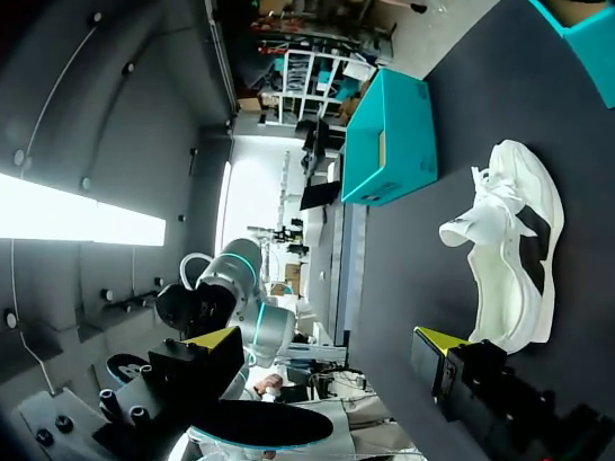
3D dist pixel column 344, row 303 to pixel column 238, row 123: 4794 mm
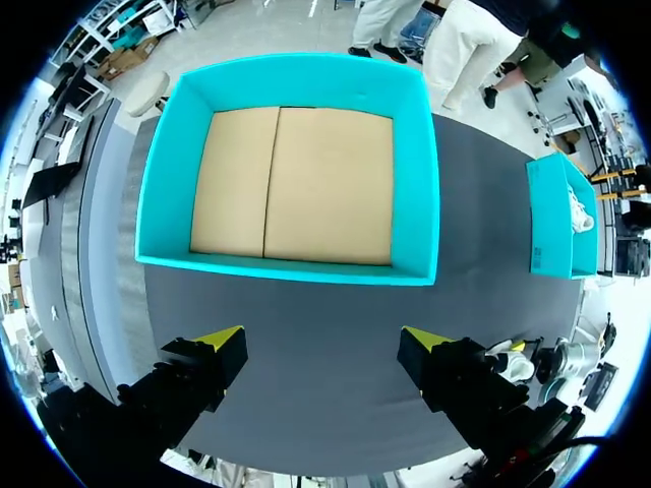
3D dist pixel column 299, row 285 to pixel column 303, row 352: 125 mm
